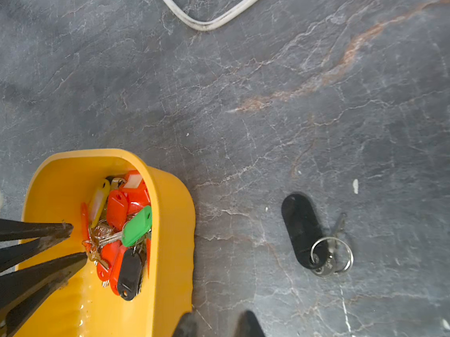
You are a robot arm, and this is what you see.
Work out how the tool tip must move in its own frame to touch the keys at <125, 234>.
It's 8.5 cm left, 7.3 cm down and 12.8 cm forward.

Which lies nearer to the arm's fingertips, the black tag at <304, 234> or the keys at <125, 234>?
Looks like the black tag.

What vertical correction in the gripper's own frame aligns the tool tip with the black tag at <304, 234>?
It's 3.3 cm down.

